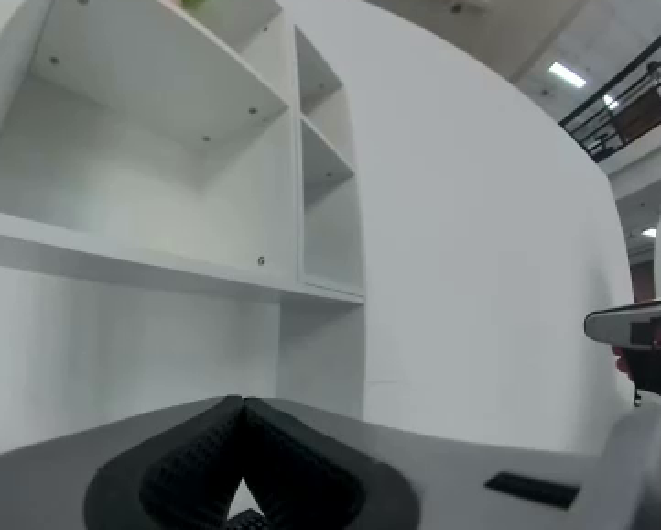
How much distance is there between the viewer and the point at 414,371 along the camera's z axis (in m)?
0.906

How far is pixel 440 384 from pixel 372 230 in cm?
56.0

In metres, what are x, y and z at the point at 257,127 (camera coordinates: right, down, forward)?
(-0.122, -0.255, 0.466)

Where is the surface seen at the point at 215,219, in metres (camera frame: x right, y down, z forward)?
(-0.214, -0.089, 0.486)

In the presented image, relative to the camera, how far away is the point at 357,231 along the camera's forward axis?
0.668 meters

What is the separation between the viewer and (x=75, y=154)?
284mm

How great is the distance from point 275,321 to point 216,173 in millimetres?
431

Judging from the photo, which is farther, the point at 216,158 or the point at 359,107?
the point at 359,107

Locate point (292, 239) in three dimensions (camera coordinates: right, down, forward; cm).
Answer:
(-5.5, -3.8, 40.5)

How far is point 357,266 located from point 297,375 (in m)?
0.313

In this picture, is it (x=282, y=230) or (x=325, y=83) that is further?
(x=325, y=83)

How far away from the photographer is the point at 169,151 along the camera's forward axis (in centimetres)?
44.7

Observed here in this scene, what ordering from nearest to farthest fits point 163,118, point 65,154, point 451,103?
1. point 65,154
2. point 163,118
3. point 451,103

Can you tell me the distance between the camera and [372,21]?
1239 millimetres

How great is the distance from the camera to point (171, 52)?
28.1 centimetres

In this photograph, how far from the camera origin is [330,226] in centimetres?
70.0

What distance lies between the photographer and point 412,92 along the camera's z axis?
1.135 m

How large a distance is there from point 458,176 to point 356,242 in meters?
0.684

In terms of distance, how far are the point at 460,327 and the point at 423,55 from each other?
1.265 meters

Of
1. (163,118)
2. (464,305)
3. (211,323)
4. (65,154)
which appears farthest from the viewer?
(464,305)

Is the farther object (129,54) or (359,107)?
(359,107)

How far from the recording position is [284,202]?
1.377ft

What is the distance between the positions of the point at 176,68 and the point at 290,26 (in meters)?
0.337
